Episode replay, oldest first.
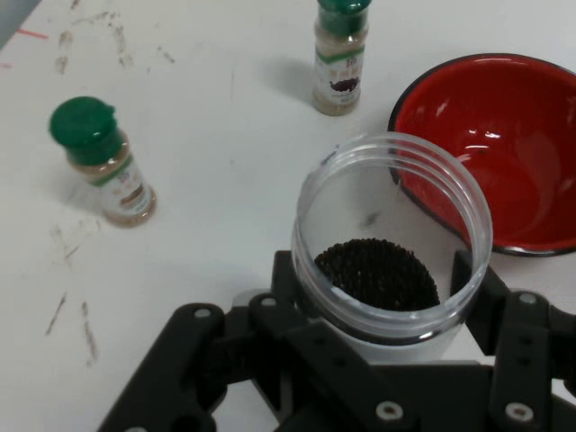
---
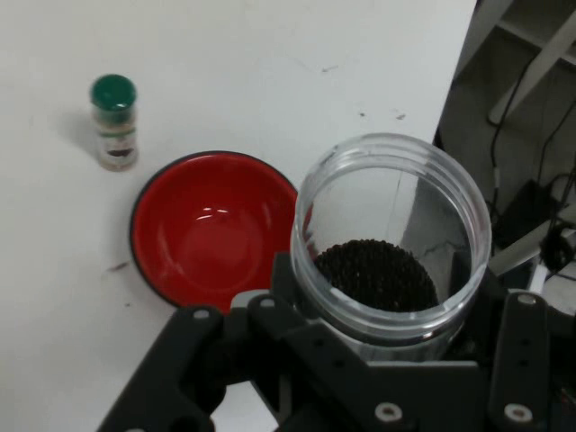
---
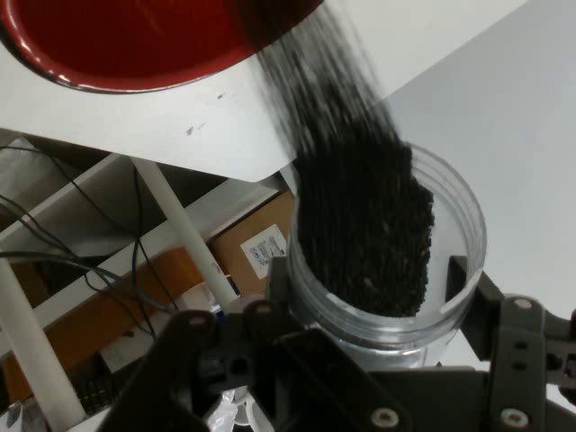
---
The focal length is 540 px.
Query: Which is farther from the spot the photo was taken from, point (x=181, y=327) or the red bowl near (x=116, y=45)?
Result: the red bowl near (x=116, y=45)
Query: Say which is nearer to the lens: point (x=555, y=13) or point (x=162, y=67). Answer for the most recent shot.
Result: point (x=162, y=67)
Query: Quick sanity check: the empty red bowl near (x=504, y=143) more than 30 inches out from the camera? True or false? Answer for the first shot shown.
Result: false
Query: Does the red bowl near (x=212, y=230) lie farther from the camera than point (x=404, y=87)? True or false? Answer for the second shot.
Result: false
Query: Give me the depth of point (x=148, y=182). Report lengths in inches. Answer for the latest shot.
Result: 44.2 inches
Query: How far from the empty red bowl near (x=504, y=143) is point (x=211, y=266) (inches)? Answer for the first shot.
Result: 9.0 inches
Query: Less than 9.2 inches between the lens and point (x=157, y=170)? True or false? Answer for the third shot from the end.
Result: false
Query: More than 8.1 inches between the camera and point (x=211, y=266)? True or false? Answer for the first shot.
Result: true
